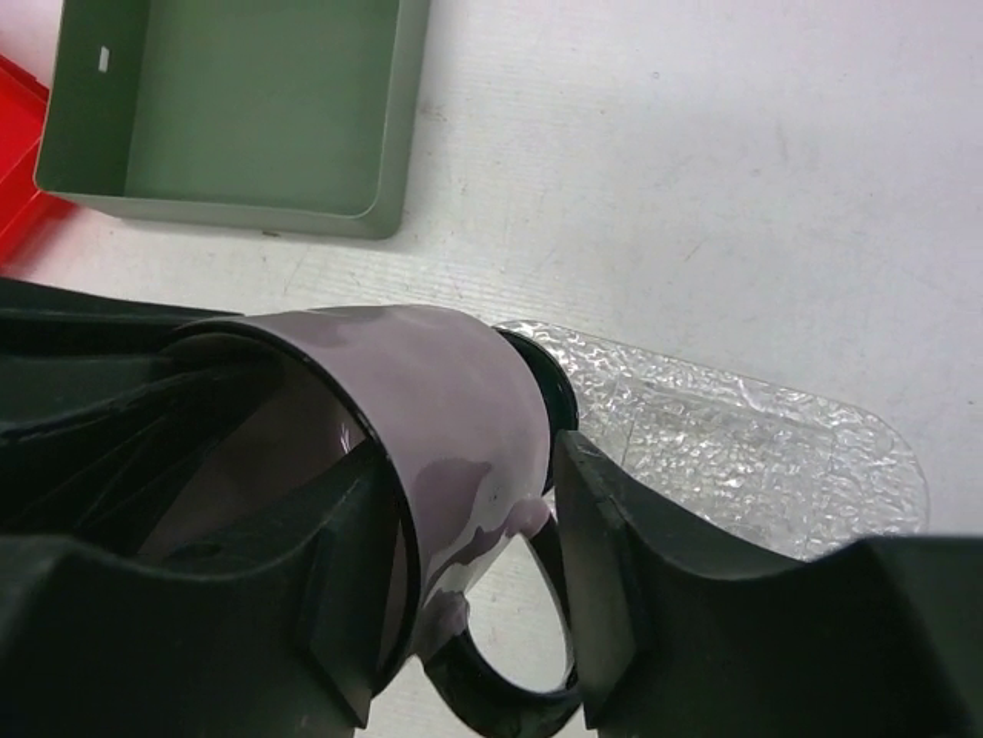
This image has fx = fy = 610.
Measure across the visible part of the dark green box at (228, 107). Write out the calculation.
Physical span ≈ 20.6 cm
Edges: (50, 95), (414, 120)
Apparent span = √((414 − 50)² + (120 − 95)²) = 365 px
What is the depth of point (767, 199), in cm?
35.8
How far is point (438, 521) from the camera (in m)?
0.114
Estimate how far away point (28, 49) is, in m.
0.413
